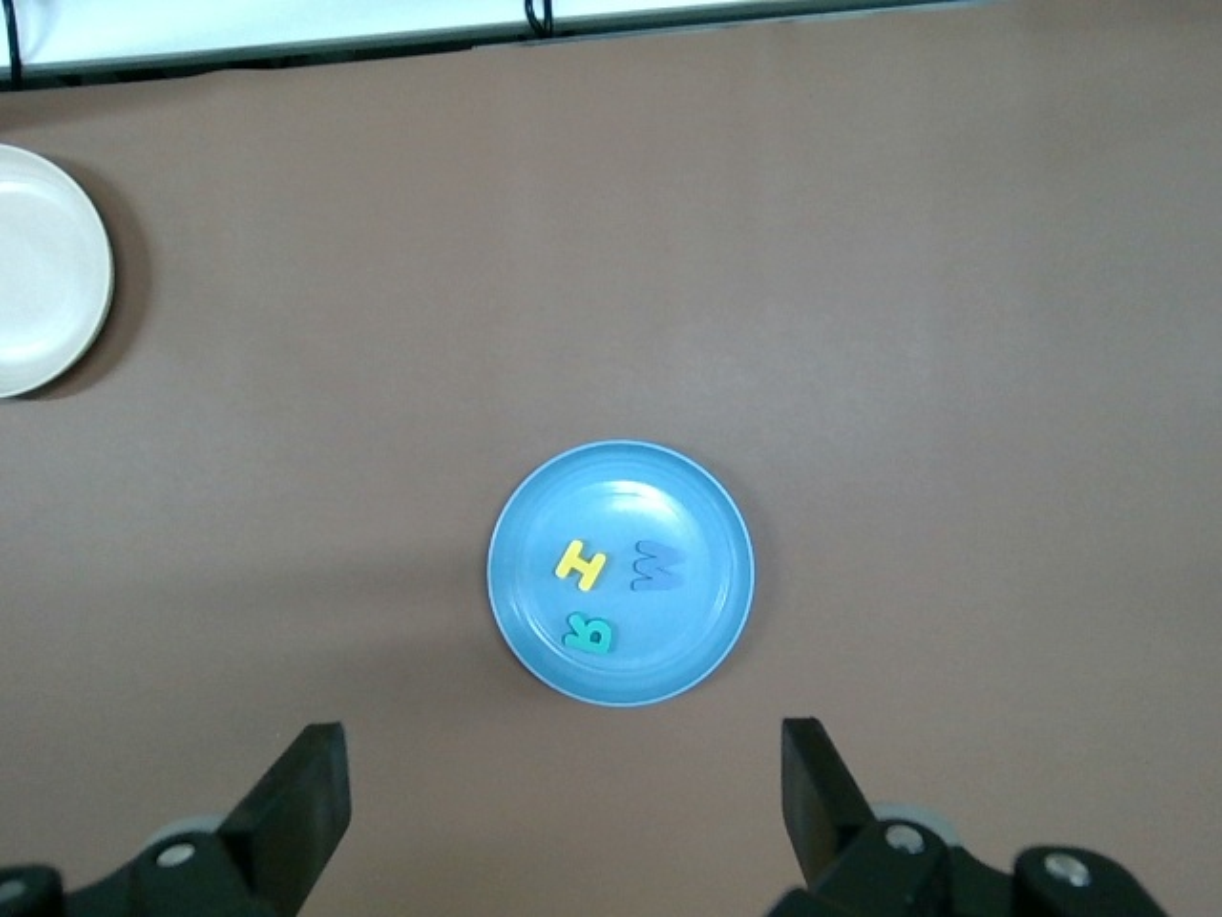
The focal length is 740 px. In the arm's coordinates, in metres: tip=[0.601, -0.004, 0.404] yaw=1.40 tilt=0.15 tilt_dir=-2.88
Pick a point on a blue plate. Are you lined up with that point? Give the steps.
Blue plate: pixel (621, 564)
Spot straight below the gripper: (629, 549)
Error right in the picture ≈ -0.006 m
Error up in the picture ≈ -0.011 m
Picture right, in the arm's axes = (cos(yaw), sin(yaw)) = (cos(1.40), sin(1.40)) = (0.170, 0.985)
Picture up, in the arm's axes = (-sin(yaw), cos(yaw)) = (-0.985, 0.170)
Move = error right · picture right + error up · picture up = -0.006 · (0.170, 0.985) + (-0.011) · (-0.985, 0.170) = (0.010, -0.008) m
Goal = tip + move = (0.601, -0.004) + (0.010, -0.008) = (0.611, -0.012) m
Distance to move = √(0.010² + (-0.008)²) = 0.013 m
Lined up (within 0.02 m)? 0.013 < 0.02, so yes
